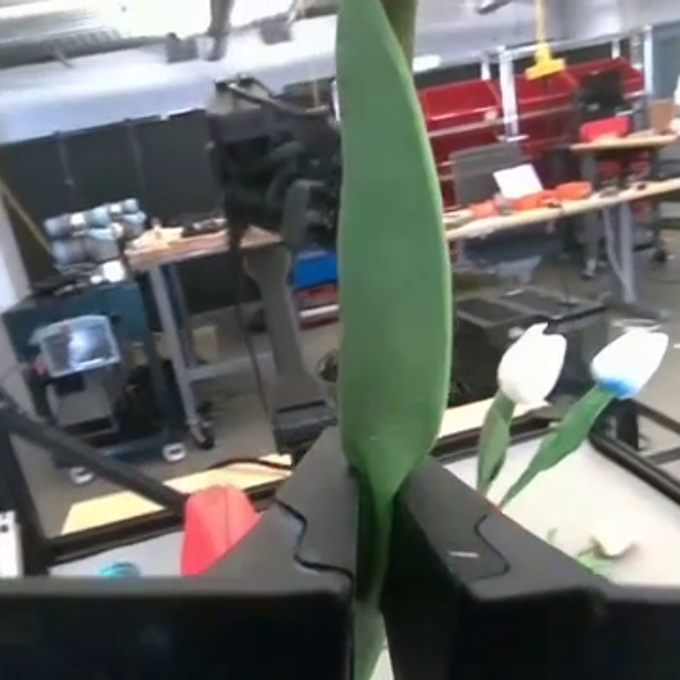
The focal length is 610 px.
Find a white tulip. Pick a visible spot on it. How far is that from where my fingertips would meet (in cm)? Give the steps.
Where the fingertips would meet: pixel (368, 448), depth ≈ 10.9 cm
White tulip: pixel (529, 365), depth ≈ 34.4 cm
Ahead = object depth - fingertip depth = 34.4 - 10.9 = 23.5 cm
Right of the fingertips ≈ 11.4 cm
Down from the fingertips ≈ -0.6 cm
Distance = √(ahead² + right² + down²) = √(23.5² + 11.4² + (-0.6)²) = 26.1 cm
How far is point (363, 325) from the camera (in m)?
0.083
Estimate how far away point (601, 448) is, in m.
0.778
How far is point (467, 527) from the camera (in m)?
0.068
